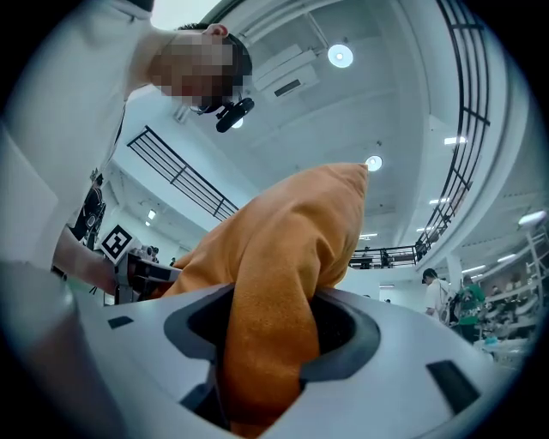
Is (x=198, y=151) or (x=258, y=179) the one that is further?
(x=258, y=179)

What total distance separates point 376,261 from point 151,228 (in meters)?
11.998

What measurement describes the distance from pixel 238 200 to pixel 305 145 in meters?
3.404

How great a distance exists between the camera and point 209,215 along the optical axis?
365.4 cm

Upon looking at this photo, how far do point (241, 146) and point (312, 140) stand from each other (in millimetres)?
2800

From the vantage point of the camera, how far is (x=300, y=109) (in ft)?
10.847

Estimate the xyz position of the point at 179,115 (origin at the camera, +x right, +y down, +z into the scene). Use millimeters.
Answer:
(-2941, -3387, 2902)

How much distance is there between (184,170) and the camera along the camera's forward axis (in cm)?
320.3

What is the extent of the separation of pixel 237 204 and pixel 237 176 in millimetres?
1317

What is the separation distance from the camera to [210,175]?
428.2 centimetres

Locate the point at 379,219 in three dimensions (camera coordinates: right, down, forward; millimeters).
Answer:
(6032, -131, 6056)

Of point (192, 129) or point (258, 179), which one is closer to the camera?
point (192, 129)

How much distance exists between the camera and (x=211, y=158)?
14.224 ft

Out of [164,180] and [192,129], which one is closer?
[164,180]

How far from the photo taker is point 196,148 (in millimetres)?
3791

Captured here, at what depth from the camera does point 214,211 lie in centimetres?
405.3

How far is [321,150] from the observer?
4.305 meters

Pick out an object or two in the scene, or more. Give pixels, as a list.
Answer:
- pillow [292,231]
